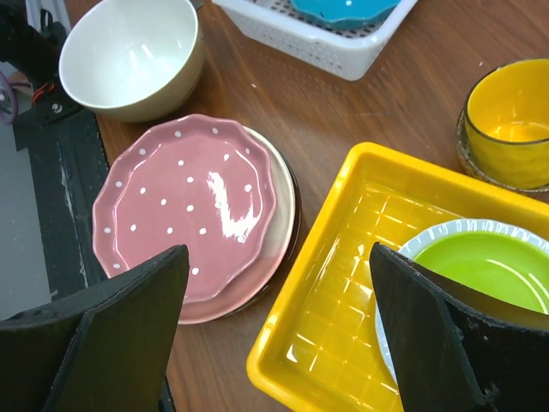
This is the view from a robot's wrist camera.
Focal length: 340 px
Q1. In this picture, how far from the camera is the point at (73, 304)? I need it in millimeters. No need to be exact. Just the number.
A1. 81

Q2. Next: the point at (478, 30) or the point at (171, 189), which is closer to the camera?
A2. point at (171, 189)

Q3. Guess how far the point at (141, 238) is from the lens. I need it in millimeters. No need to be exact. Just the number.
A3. 336

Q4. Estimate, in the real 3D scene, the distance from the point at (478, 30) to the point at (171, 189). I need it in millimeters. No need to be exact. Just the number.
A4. 418

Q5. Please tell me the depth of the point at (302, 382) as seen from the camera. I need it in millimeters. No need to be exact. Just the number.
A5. 312

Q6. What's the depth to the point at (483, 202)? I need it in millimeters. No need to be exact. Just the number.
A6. 305

